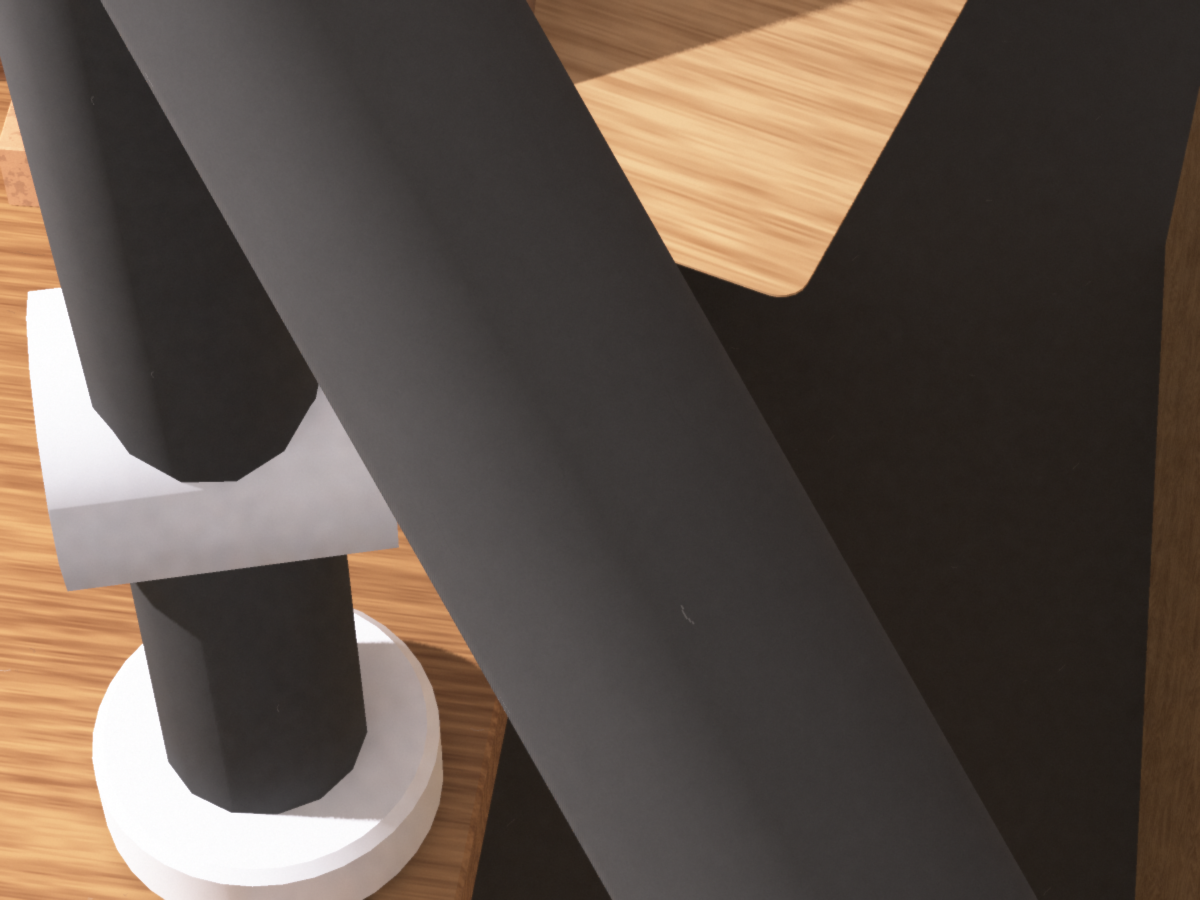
Does the spot at pixel (167, 799) sit beyond the 210 cm mark from the camera? no
At what distance from the camera does the spot at pixel (230, 671) appear? Reply in plain English. From the lens, the spot at pixel (230, 671) is about 92.9 cm away.
What is the depth value of the spot at pixel (680, 538)? Reply in plain English. The distance between the lens and the spot at pixel (680, 538) is 52.8 cm.
At what distance from the camera does the spot at pixel (641, 70) appear? Reply in plain English. From the lens, the spot at pixel (641, 70) is about 125.4 cm away.
How far from the camera would you say the spot at pixel (814, 848) is? Reply in plain English. Seen from the camera, the spot at pixel (814, 848) lies at a depth of 52.7 cm.
Find the distance between the spot at pixel (962, 167) and the camera. Reply in plain English. From the viewpoint of this photo, the spot at pixel (962, 167) is 231.7 cm away.
how far away is the spot at pixel (1034, 408) from the spot at pixel (680, 538)
Reply in plain English. Measured in 3D, the distance from the spot at pixel (680, 538) to the spot at pixel (1034, 408) is 167.0 cm.
